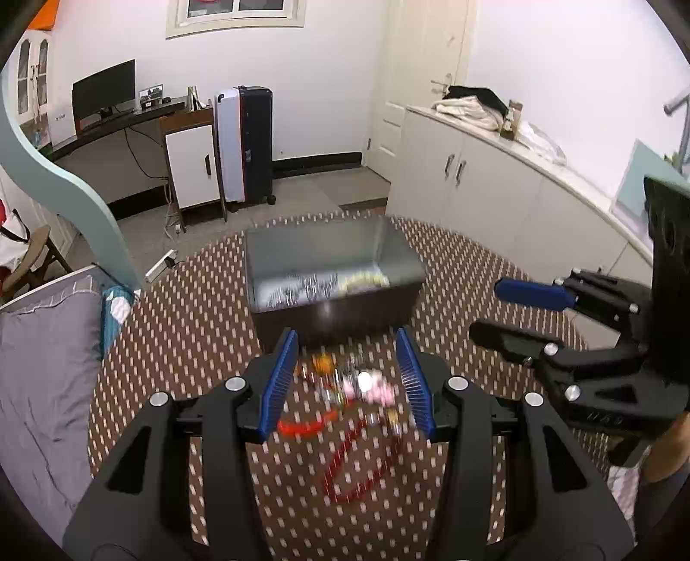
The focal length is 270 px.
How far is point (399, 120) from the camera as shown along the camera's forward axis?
6.104 ft

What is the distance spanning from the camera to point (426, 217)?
127.7 centimetres

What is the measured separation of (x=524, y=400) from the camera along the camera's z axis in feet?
0.20

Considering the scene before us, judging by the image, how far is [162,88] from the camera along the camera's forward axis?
1.13m

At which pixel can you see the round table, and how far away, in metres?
(194, 328), 0.220 metres

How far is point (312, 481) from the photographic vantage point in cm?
13.9

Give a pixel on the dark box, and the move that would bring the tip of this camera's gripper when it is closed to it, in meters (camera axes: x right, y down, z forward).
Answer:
[332,276], offset (-0.014, -0.024, 0.157)

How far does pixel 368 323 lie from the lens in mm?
225

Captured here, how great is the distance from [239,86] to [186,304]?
5.498 feet

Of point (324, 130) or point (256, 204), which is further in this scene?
point (324, 130)

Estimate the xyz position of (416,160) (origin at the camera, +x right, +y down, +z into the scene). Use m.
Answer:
(0.347, -0.524, 1.215)

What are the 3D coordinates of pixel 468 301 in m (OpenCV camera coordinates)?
(0.138, 0.039, 0.280)

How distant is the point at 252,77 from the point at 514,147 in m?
1.77

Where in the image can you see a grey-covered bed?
(39, 389)

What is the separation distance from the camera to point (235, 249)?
0.31 metres

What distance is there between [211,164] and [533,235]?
155.8 centimetres

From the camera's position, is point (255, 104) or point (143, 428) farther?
point (255, 104)

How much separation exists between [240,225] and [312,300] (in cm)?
149.9

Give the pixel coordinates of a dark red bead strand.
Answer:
(358, 471)

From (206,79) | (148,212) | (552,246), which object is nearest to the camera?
(552,246)

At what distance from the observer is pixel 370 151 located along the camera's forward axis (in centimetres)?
232.5
